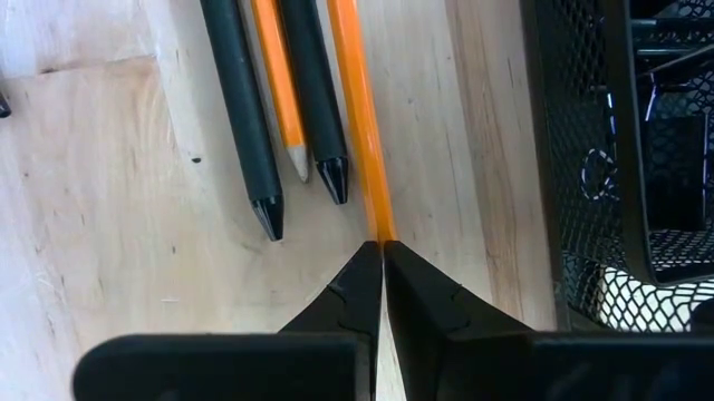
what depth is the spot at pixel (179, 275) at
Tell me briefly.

Its depth is about 11.3 centimetres.

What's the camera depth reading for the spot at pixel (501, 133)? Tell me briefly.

Looks like 11.3 centimetres.

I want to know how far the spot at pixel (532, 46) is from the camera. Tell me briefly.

The spot at pixel (532, 46) sits about 11.0 centimetres away.

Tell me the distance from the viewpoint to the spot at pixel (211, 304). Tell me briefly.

Roughly 11.4 centimetres.

